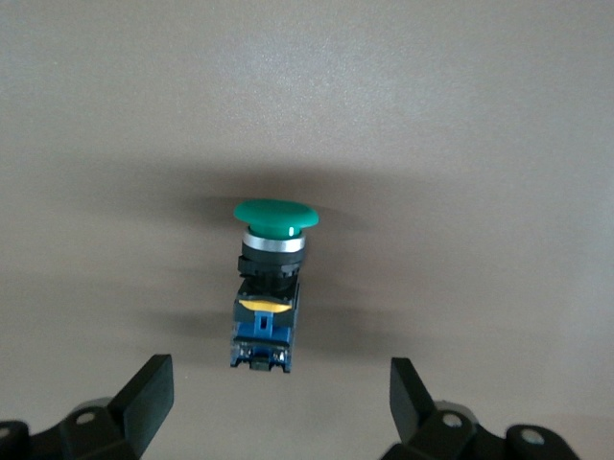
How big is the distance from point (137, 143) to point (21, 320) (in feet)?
0.405

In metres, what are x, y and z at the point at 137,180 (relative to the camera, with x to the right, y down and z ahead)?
(-0.087, -0.026, 0.188)

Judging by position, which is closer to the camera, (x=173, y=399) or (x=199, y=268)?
(x=173, y=399)

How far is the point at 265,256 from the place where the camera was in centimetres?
16.8

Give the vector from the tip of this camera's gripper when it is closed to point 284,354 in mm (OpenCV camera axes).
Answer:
(-1, -1, 12)

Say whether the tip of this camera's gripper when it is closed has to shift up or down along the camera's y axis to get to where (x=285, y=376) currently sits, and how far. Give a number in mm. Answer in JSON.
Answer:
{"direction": "down", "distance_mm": 24}

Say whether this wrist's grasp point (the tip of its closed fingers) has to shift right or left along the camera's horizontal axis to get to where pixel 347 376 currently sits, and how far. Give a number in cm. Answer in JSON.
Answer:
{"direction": "right", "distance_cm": 3.3}

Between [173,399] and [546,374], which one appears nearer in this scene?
[173,399]

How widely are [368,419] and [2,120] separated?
9.99 inches

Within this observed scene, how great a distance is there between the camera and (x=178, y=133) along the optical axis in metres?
0.182

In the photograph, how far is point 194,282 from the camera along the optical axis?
0.660 feet

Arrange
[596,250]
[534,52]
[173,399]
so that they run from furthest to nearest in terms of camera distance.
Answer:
[596,250]
[534,52]
[173,399]

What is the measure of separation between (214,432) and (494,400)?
0.169 metres

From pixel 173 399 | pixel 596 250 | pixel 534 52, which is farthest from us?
pixel 596 250

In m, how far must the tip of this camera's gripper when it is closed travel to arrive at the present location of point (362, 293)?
0.061

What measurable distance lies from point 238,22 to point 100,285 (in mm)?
153

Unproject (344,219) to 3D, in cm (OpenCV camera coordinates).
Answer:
(1.8, -0.6, 19.2)

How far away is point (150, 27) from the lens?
0.558 feet

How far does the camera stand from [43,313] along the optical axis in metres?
0.206

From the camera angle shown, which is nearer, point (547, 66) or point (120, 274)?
point (547, 66)

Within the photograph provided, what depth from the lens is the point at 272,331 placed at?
0.571 feet

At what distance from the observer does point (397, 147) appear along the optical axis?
0.183 meters

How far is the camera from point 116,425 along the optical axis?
0.354ft

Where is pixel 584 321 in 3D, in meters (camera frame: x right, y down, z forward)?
(0.154, 0.050, 0.206)

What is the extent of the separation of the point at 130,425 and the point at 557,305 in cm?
21.3

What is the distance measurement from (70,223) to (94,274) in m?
0.030

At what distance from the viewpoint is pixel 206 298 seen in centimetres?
20.3
